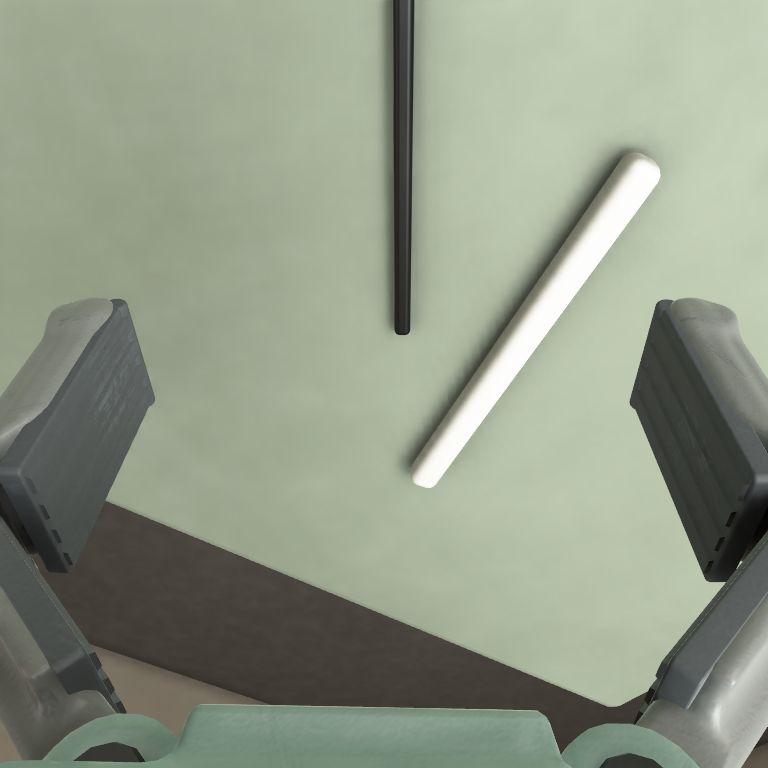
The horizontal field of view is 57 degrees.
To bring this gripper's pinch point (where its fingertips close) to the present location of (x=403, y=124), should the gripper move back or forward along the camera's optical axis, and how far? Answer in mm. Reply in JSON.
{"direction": "forward", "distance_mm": 75}

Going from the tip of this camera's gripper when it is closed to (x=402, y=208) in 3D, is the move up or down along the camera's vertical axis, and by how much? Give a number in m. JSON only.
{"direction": "up", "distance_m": 0.050}

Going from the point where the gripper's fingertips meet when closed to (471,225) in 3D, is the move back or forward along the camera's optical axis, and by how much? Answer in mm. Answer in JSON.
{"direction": "forward", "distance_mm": 102}

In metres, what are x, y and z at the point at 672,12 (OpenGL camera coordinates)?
(0.081, 0.104, -0.196)

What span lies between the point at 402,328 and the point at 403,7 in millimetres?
106

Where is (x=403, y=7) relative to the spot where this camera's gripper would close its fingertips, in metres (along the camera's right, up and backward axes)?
(0.004, 0.096, -0.055)

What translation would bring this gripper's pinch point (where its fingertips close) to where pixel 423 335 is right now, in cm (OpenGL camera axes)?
(1.4, 1.2, -13.2)

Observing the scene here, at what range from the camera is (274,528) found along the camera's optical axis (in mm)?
343

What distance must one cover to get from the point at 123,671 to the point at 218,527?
1.752 meters

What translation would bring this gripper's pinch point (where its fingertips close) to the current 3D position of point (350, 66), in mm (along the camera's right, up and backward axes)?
(-11, 87, -71)

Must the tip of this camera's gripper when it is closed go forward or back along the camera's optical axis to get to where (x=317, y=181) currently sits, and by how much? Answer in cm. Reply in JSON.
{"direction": "forward", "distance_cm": 9.4}

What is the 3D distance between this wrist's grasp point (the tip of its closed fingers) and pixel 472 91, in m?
0.113

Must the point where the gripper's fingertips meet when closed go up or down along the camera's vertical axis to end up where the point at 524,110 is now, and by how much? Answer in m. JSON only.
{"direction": "up", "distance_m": 0.077}

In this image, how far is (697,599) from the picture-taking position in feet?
1.216

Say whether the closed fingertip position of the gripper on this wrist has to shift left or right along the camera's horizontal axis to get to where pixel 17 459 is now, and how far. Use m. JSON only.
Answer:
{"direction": "left", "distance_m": 0.052}

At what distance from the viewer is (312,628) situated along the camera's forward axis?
1759 millimetres

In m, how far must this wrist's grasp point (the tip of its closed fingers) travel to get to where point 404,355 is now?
0.138

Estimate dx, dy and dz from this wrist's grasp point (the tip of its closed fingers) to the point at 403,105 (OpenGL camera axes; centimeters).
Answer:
(0.5, 7.6, -7.2)

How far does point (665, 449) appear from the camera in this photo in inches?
4.85
